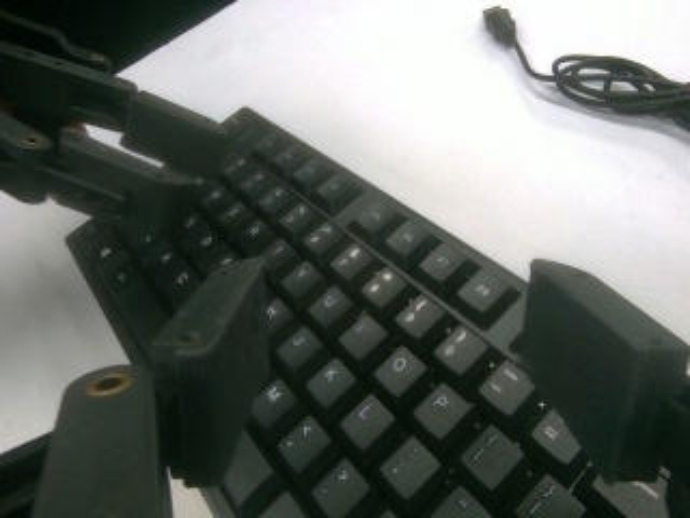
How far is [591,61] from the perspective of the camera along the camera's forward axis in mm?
244

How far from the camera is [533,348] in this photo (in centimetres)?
9.6

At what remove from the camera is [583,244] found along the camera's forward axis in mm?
191

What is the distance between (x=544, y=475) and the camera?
12.5 cm

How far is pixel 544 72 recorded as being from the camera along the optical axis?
266 millimetres

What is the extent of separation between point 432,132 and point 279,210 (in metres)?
0.10

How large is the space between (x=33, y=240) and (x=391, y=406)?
252 millimetres

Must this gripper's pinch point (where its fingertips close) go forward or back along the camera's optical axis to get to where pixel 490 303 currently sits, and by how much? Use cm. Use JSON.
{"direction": "forward", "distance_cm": 4.7}

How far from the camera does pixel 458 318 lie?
16.3cm

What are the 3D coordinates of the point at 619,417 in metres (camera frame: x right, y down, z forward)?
(0.042, 0.024, 0.070)

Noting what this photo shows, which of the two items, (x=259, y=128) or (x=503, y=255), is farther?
(x=259, y=128)

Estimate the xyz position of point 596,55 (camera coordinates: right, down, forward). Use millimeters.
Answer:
(144, -117, 264)

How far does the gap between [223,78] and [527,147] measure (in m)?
0.23

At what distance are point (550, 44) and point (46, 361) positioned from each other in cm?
32.7

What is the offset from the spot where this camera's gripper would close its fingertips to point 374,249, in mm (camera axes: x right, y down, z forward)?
(1, -10, 79)

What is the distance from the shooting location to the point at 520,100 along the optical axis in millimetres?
256

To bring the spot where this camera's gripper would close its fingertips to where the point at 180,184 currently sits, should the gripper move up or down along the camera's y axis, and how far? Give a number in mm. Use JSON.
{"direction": "up", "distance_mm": 33}

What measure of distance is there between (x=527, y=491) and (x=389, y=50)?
28.5cm

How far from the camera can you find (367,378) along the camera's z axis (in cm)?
16.0

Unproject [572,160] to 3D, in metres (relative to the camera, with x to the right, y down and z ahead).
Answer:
(0.108, -0.047, 0.220)

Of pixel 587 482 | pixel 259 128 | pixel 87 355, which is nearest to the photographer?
pixel 587 482

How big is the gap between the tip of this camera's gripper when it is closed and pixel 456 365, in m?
0.05

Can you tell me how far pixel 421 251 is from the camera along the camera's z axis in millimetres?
183

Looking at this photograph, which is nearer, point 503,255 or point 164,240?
point 503,255

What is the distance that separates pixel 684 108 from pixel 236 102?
26.3 centimetres

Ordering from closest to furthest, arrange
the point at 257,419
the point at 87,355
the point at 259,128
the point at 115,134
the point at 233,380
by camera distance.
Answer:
the point at 233,380, the point at 257,419, the point at 87,355, the point at 259,128, the point at 115,134

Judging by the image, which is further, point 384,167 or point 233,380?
point 384,167
